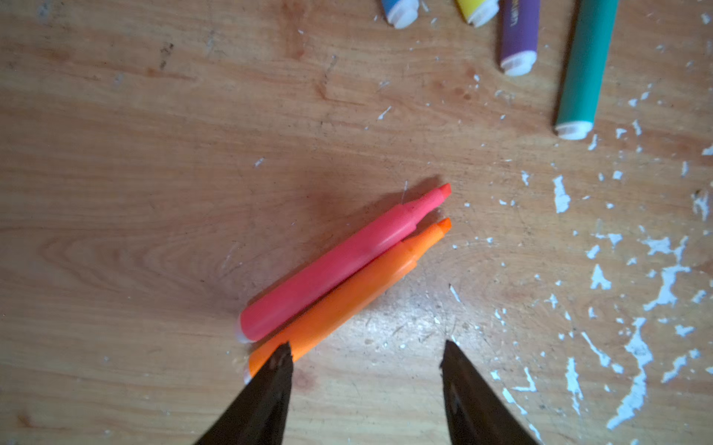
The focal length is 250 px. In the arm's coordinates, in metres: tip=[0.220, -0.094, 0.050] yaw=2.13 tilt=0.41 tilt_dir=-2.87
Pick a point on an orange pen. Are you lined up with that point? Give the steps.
Orange pen: pixel (348, 297)
Going straight down, the gripper lands at: (353, 318)
Gap right in the picture ~ -0.002 m
Gap up in the picture ~ 0.010 m
Picture right, in the arm's axes = (cos(yaw), sin(yaw)) = (cos(2.13), sin(2.13)) = (-0.531, 0.848)
Picture up, in the arm's axes = (-sin(yaw), cos(yaw)) = (-0.848, -0.531)
Move = gap right * picture right + gap up * picture up = -0.002 * (-0.531, 0.848) + 0.010 * (-0.848, -0.531) = (-0.007, -0.007) m
Target = tip + move = (0.220, -0.094) + (-0.007, -0.007) = (0.213, -0.101) m
Length of the move = sqrt((-0.007)**2 + (-0.007)**2) = 0.010 m
Lined up (within 0.02 m)? 0.010 < 0.02, so yes
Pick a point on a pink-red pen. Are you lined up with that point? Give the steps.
Pink-red pen: pixel (338, 266)
Going straight down, the gripper lands at: (353, 318)
Gap right in the picture ~ -0.007 m
Gap up in the picture ~ 0.024 m
Picture right, in the arm's axes = (cos(yaw), sin(yaw)) = (cos(2.13), sin(2.13)) = (-0.531, 0.848)
Picture up, in the arm's axes = (-sin(yaw), cos(yaw)) = (-0.848, -0.531)
Move = gap right * picture right + gap up * picture up = -0.007 * (-0.531, 0.848) + 0.024 * (-0.848, -0.531) = (-0.017, -0.019) m
Target = tip + move = (0.220, -0.094) + (-0.017, -0.019) = (0.203, -0.113) m
Length of the move = sqrt((-0.017)**2 + (-0.019)**2) = 0.025 m
Lined up (within 0.02 m)? 0.025 >= 0.02, so no
